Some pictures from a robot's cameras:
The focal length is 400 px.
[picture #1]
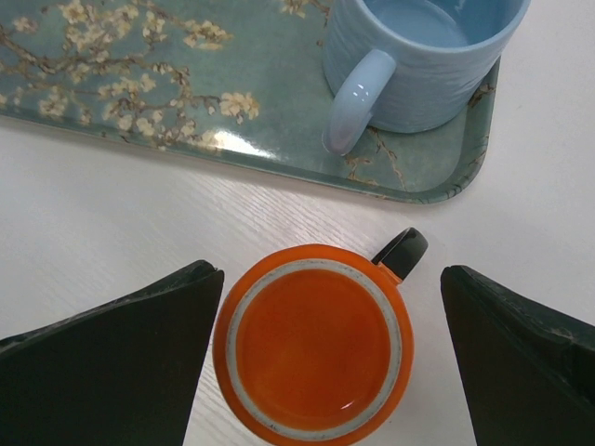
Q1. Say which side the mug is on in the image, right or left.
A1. right

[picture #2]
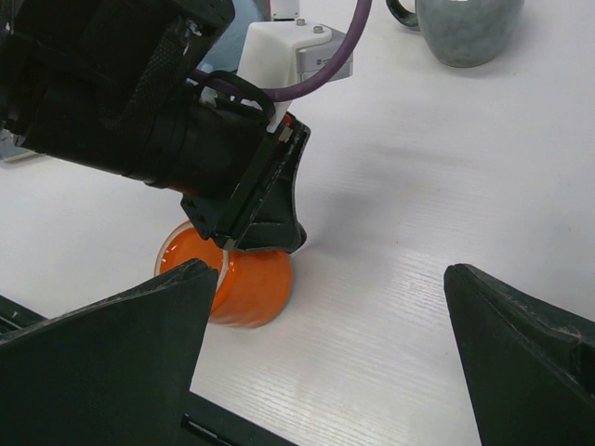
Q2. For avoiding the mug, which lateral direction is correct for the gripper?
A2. left

